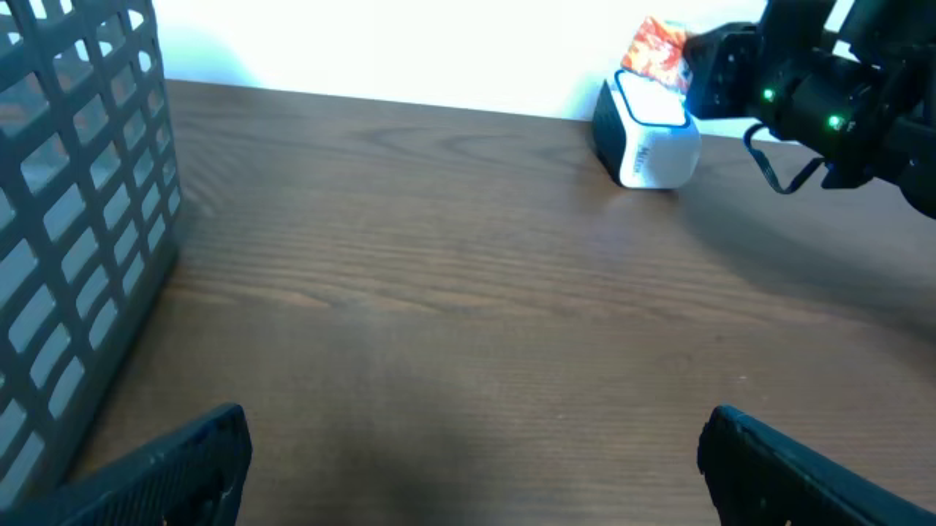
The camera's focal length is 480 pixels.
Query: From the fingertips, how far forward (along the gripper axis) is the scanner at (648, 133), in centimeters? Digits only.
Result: 40.1
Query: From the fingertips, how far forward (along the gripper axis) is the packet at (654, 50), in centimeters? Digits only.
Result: 40.4
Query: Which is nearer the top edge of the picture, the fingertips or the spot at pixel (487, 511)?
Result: the fingertips
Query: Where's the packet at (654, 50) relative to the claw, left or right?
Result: right
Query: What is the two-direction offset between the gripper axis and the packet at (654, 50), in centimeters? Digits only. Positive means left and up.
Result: -16.8, 5.8
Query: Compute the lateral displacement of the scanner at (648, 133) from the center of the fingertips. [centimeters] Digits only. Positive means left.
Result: -17.3
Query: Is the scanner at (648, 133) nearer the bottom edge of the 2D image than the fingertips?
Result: no
